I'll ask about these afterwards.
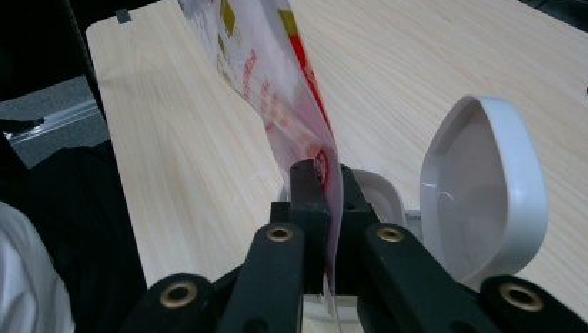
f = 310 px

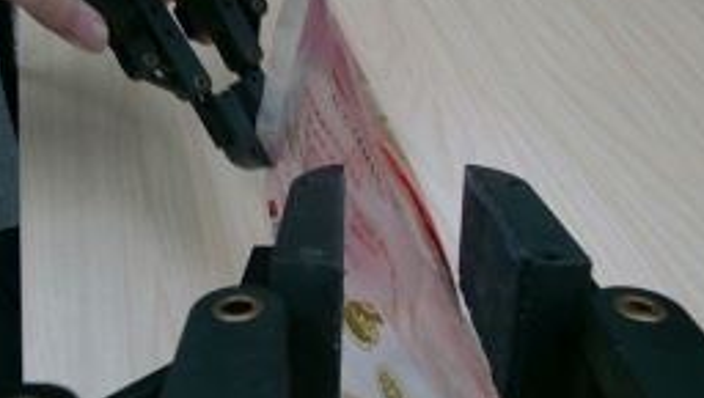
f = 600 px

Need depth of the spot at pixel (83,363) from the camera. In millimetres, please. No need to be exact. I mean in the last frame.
about 287 millimeters
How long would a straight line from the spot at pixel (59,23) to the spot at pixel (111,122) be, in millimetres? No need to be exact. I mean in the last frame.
about 133 millimeters
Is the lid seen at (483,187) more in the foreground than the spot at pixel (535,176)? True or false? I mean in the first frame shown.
false
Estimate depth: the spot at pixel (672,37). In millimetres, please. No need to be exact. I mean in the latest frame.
about 425 millimeters
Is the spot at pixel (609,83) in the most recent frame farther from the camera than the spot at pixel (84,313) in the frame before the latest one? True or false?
true
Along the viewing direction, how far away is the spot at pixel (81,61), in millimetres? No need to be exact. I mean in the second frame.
about 397 millimeters
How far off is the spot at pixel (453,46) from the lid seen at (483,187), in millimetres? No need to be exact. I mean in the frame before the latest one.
about 363 millimeters
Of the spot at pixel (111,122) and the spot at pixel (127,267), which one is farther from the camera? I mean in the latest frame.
the spot at pixel (111,122)
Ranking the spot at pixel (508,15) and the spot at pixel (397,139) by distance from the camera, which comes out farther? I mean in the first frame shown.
the spot at pixel (508,15)
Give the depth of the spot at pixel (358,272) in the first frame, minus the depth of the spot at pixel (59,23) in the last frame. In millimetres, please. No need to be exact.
-159 millimeters
